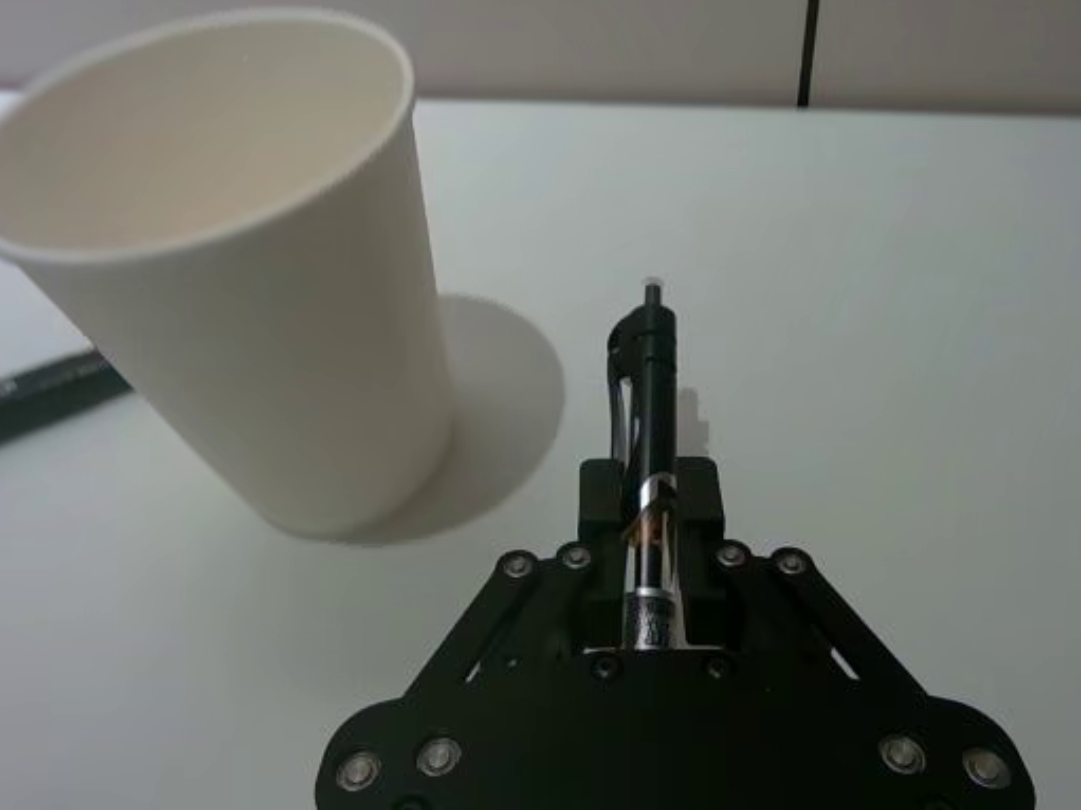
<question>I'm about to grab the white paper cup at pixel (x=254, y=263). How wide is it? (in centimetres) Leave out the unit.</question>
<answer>8.3</answer>
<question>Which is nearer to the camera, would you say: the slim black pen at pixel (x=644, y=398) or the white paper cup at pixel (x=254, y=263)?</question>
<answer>white paper cup</answer>
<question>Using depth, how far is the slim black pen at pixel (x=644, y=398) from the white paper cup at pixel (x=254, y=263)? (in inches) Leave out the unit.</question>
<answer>3.1</answer>
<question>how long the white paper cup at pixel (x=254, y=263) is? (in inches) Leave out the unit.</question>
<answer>4.8</answer>
